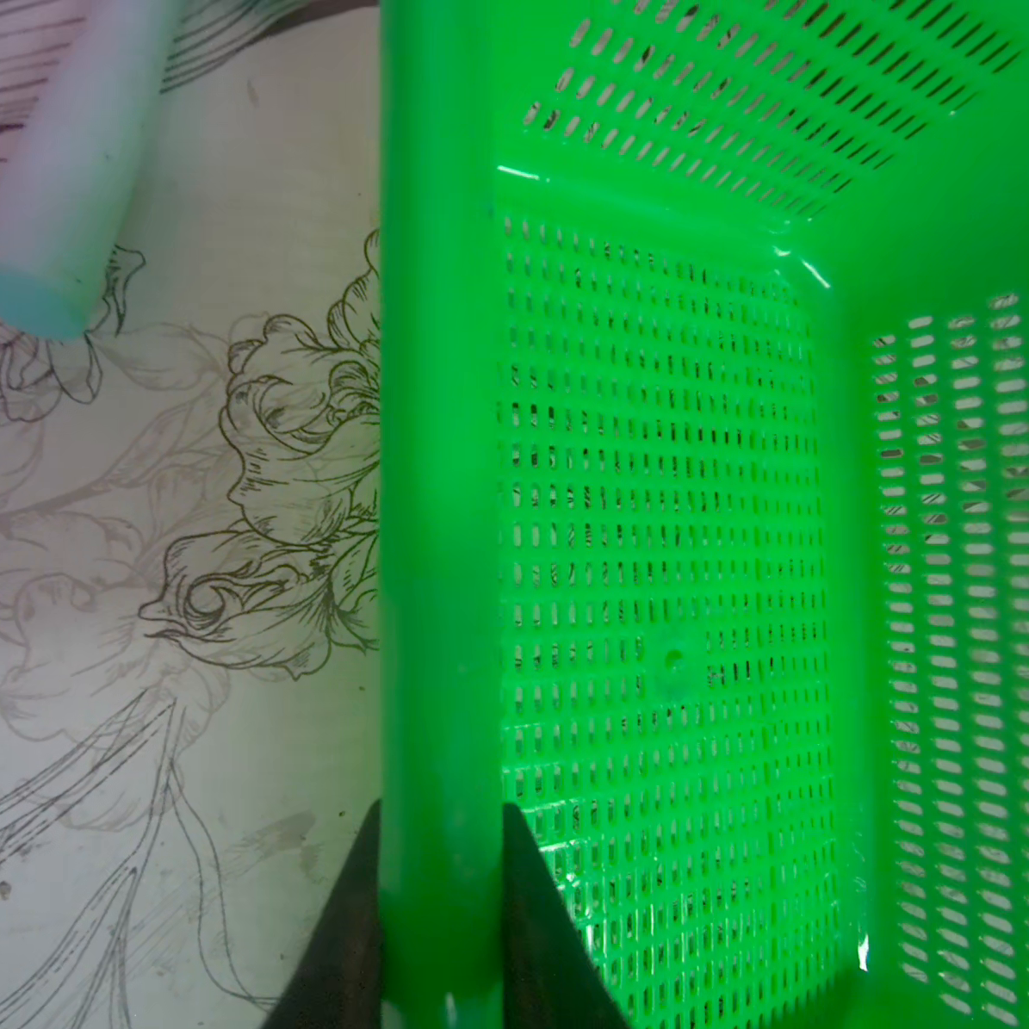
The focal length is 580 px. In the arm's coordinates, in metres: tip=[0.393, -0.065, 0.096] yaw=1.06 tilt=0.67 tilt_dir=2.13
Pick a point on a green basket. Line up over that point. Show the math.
Green basket: pixel (993, 179)
Where the gripper would land: (352, 718)
Error right in the picture ≈ 0.187 m
Error up in the picture ≈ 0.154 m
Picture right, in the arm's axes = (cos(yaw), sin(yaw)) = (cos(1.06), sin(1.06)) = (0.489, 0.872)
Picture up, in the arm's axes = (-sin(yaw), cos(yaw)) = (-0.872, 0.489)
Move = error right × picture right + error up × picture up = 0.187 × (0.489, 0.872) + 0.154 × (-0.872, 0.489) = (-0.043, 0.238) m
Goal = tip + move = (0.393, -0.065) + (-0.043, 0.238) = (0.350, 0.173) m
Length of the move = √((-0.043)² + 0.238²) = 0.242 m
Lined up already (within 0.02 m)? 0.242 ≥ 0.02, so no
